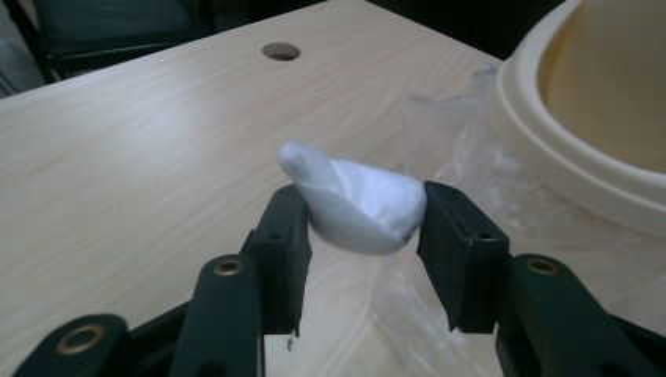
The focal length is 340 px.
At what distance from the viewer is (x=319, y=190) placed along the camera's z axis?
0.093 meters

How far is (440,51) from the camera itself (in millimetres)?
502

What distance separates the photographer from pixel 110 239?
236 mm

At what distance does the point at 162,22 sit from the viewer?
3.040ft

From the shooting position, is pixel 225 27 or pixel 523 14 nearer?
pixel 523 14

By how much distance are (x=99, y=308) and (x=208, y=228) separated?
8.1cm

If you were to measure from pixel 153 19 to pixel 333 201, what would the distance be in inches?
42.36

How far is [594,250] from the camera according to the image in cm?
15.6

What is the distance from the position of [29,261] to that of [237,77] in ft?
0.852

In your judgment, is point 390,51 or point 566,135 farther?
point 390,51

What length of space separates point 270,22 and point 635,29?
44.7 cm

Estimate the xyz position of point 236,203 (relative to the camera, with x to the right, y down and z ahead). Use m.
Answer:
(-0.077, 0.012, 0.270)

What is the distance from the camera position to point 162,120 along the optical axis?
1.065 ft

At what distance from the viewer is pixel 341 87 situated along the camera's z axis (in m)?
0.404

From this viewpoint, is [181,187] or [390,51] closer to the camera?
[181,187]

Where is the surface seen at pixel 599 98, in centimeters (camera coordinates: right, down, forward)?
(13.1, -4.5, 16.6)

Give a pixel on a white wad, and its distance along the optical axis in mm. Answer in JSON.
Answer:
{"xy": [357, 204], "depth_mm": 93}

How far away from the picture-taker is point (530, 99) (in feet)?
0.522
